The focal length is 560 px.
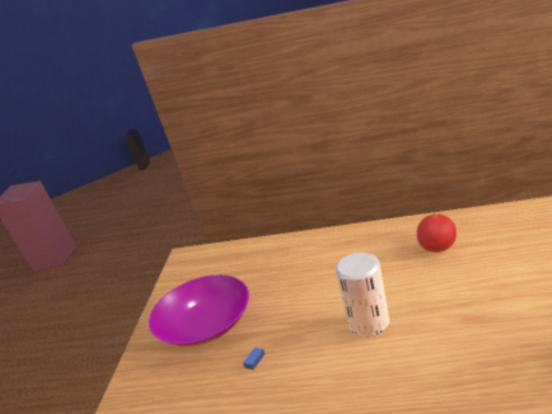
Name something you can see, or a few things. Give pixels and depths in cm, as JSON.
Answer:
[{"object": "can", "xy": [363, 293], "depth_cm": 80.4}, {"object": "bowl", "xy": [199, 310], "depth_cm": 101.3}]

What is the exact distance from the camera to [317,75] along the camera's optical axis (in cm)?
121.8

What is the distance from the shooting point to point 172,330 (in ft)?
3.187

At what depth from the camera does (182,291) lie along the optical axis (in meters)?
1.029

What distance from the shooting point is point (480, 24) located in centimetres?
112.2

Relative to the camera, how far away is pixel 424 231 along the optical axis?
967 millimetres

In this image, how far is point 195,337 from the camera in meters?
0.951

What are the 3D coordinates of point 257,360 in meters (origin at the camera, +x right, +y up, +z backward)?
(-0.029, -0.239, -0.859)

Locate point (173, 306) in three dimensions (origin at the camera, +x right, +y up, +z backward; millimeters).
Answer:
(-182, -180, -1012)

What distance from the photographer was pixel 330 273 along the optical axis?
3.339ft

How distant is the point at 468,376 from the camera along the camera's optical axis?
73.5 centimetres
